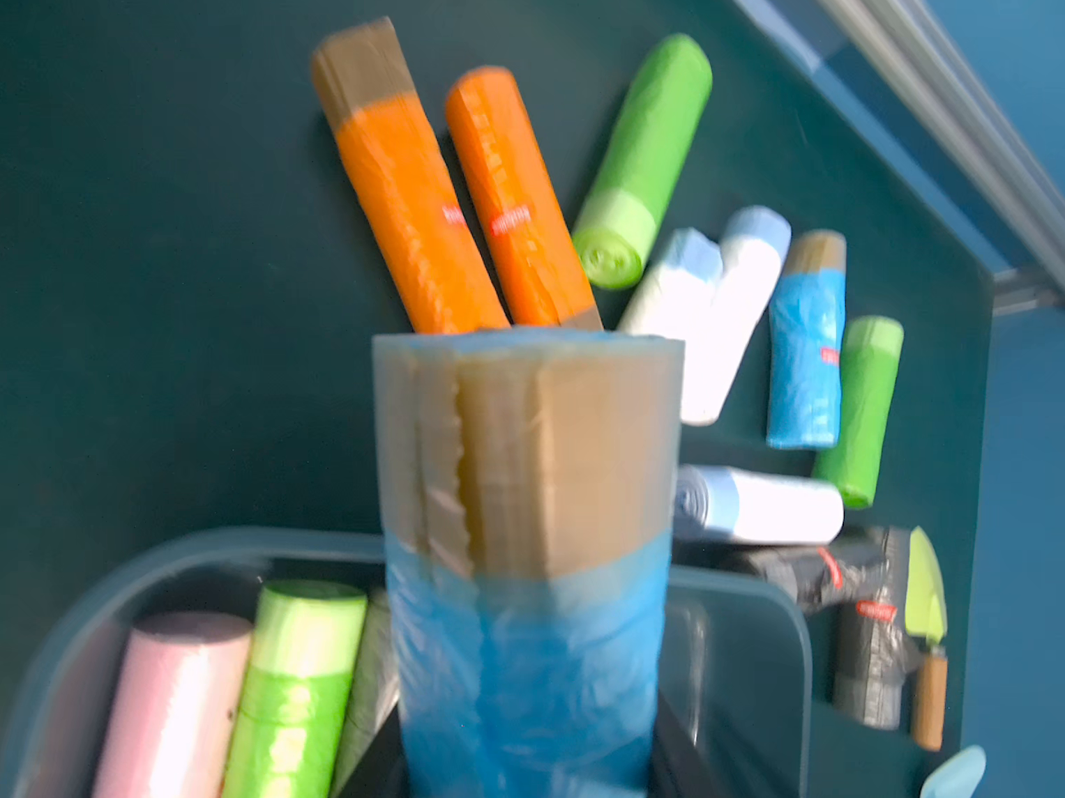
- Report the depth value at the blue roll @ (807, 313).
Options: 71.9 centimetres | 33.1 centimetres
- 33.1 centimetres
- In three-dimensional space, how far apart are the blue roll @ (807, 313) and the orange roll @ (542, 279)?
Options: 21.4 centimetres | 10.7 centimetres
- 21.4 centimetres
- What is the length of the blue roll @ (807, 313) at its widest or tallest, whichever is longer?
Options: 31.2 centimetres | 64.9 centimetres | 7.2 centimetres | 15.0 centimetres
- 15.0 centimetres
